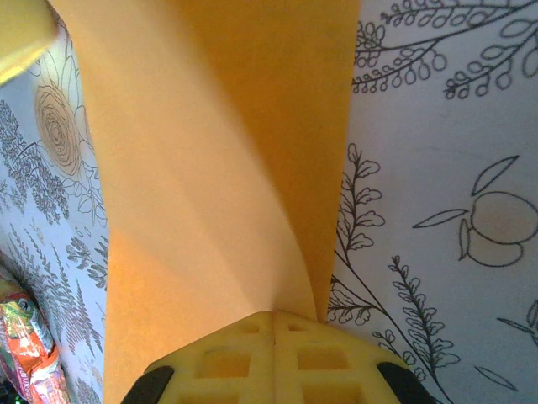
1. How far must the arm move sideways so the gripper is aligned with the sheet @ <209, 169> in centimeters?
1.8 left
2. How far forward along the gripper's pointing direction does the sheet @ <209, 169> sit relative to the gripper's fingertips in centimeters? Just the number.
1.4
3. Vertical misalignment, gripper frame, to the sheet @ <209, 169>: how much and which way in centimeters?
4.2 up
